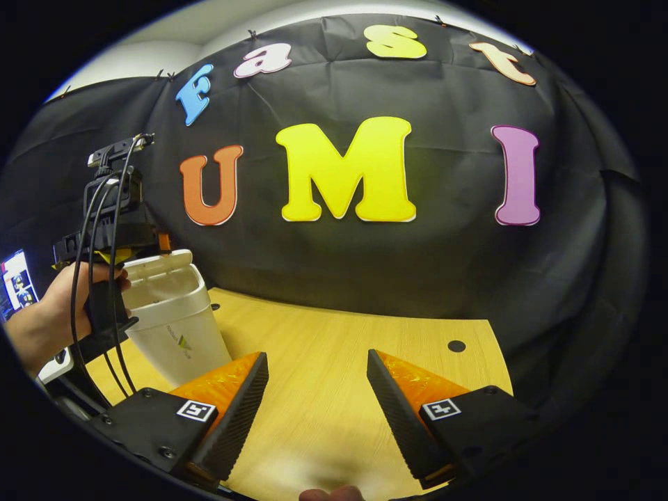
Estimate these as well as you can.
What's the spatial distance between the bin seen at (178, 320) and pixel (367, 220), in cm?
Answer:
49.4 cm
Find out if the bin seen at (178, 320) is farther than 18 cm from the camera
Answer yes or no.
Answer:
yes
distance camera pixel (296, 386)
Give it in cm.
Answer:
42.2 cm
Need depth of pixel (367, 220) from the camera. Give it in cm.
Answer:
55.8 cm
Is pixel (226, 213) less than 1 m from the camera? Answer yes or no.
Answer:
yes
